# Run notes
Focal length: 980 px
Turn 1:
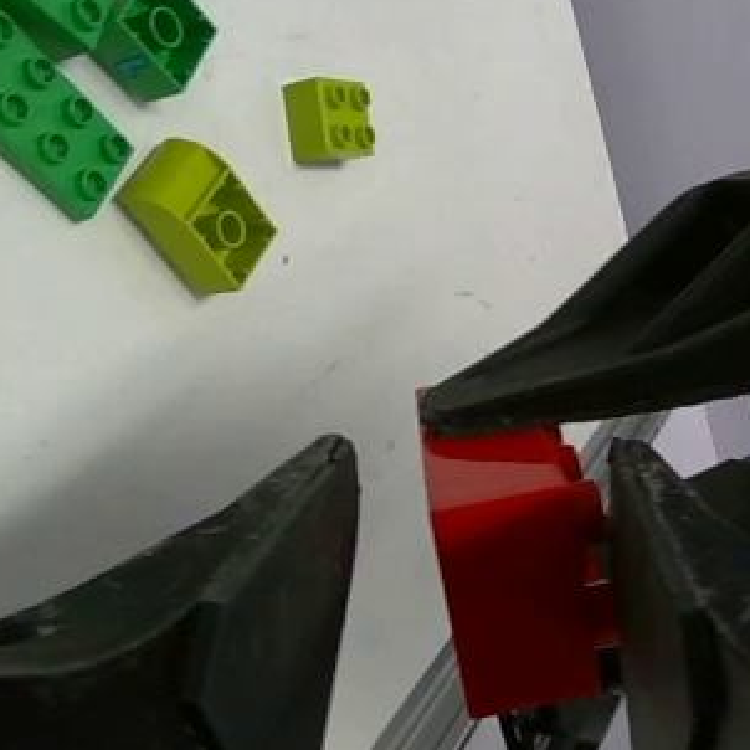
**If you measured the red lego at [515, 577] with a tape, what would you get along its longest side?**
Roughly 42 mm at its longest.

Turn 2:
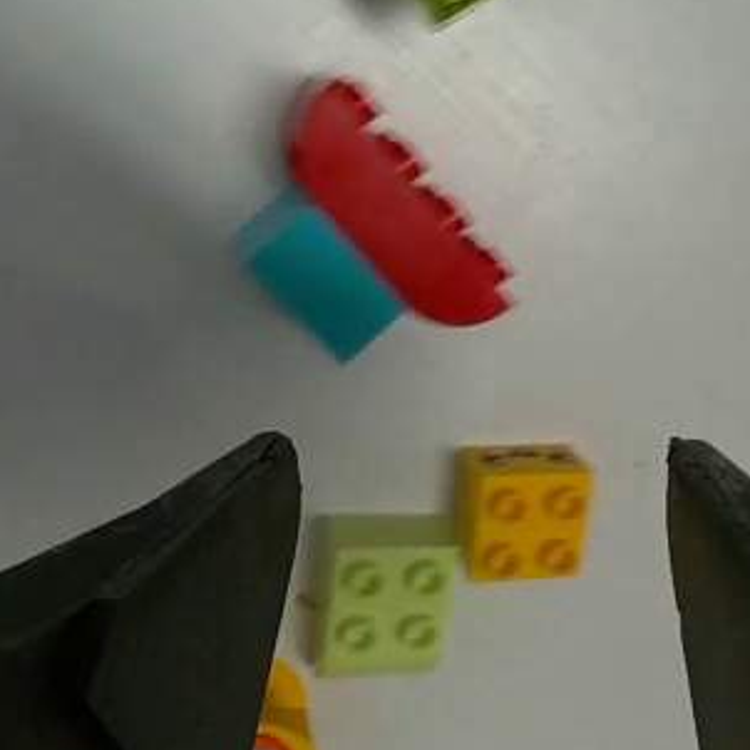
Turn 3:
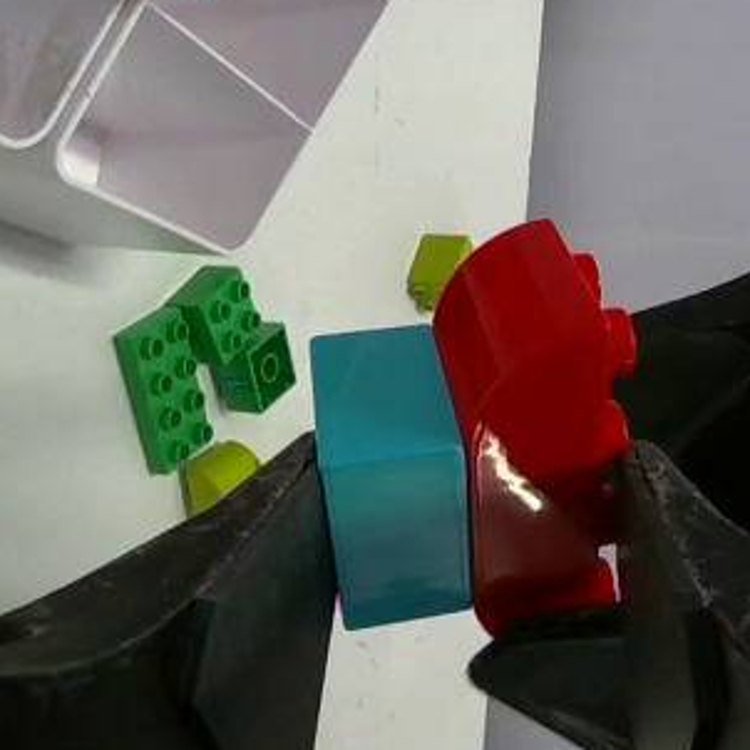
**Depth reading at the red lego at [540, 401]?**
Close to 127 mm.

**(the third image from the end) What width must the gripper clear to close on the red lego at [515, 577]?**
Somewhere near 23 mm.

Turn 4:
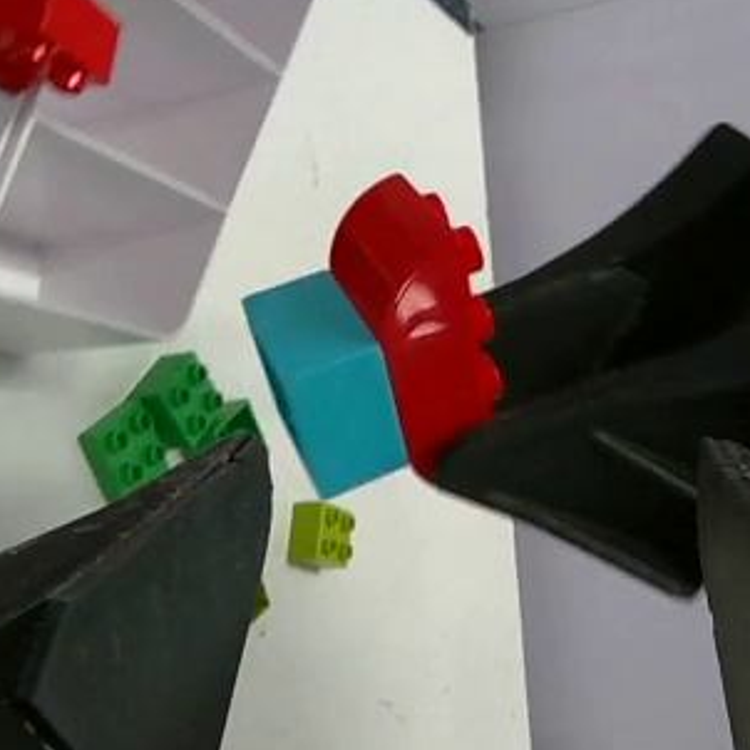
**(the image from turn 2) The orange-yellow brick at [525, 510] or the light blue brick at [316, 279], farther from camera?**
The orange-yellow brick is the farther one.

